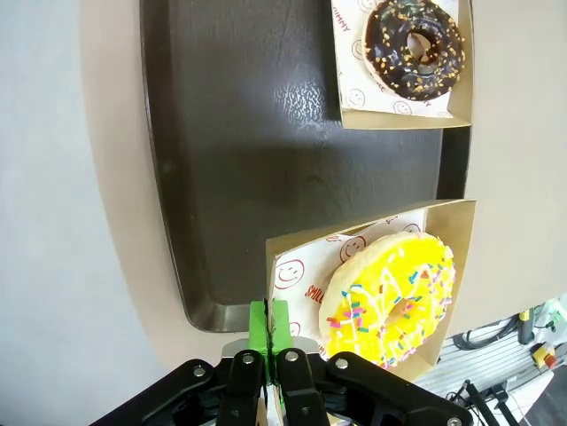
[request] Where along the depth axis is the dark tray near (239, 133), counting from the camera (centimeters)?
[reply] About 26.7cm
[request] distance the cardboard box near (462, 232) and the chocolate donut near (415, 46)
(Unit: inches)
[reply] About 6.3in
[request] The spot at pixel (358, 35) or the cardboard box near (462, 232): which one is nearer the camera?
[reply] The cardboard box near (462, 232)
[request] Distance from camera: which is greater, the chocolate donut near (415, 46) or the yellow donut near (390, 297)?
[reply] The chocolate donut
